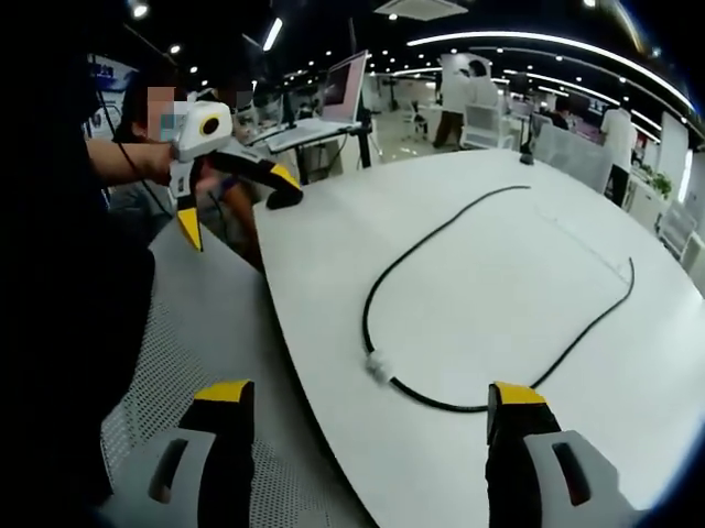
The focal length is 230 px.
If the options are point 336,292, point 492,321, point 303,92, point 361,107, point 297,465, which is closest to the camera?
point 297,465

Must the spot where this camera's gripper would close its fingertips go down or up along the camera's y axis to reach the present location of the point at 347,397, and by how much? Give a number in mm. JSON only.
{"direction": "down", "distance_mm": 62}

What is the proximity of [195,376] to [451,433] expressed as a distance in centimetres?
24.0

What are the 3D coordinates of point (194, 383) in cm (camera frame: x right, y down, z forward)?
(-14.9, 9.9, 15.0)

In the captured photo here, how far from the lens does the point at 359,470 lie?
0.150m

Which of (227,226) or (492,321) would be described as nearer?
(492,321)

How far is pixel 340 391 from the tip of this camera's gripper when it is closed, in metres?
0.107

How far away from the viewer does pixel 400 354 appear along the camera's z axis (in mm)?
237

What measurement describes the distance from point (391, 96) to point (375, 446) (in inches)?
246.36

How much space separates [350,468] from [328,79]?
3.395 ft

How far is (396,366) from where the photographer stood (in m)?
0.227

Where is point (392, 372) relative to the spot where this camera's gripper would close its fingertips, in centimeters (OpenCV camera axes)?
(2.7, 4.0, 9.7)

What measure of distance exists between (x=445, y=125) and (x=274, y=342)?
395.2cm

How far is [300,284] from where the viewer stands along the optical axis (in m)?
0.333

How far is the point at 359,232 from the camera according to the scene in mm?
417

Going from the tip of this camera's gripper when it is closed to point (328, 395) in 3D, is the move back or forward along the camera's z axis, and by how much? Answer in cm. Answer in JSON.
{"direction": "forward", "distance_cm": 8.4}

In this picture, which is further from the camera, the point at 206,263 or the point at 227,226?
the point at 227,226

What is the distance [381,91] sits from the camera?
4413 mm

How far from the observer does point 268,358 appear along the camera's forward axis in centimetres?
25.9

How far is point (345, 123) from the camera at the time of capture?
1.919ft

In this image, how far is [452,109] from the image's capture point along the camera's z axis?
8.866 ft

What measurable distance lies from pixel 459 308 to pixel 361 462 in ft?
0.685

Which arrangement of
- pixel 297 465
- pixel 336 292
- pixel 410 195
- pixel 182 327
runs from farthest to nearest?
pixel 410 195 → pixel 336 292 → pixel 182 327 → pixel 297 465

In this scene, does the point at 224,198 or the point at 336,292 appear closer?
the point at 336,292

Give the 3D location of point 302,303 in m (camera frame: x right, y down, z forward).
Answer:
(-0.080, 0.041, 0.305)

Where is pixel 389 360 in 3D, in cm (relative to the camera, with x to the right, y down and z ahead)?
(2.9, 9.2, 23.3)

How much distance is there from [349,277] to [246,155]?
22.4 cm
